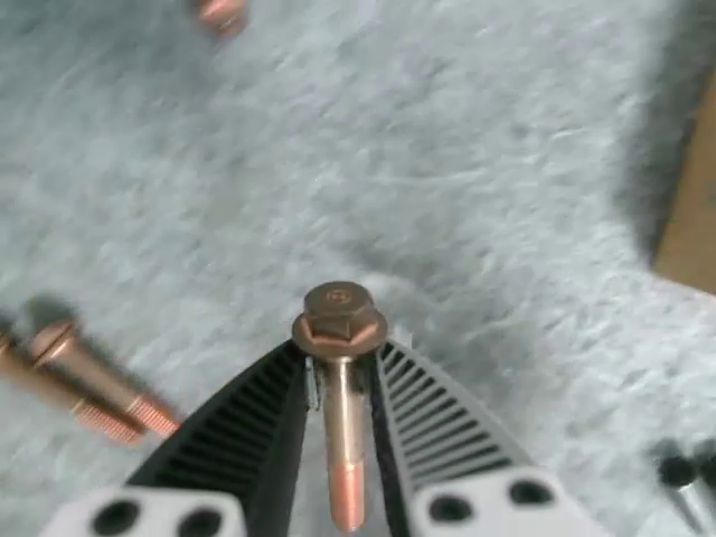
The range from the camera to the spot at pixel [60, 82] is 0.189 m.
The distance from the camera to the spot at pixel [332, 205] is 0.206 m.
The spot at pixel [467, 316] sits 0.220 m from the camera.
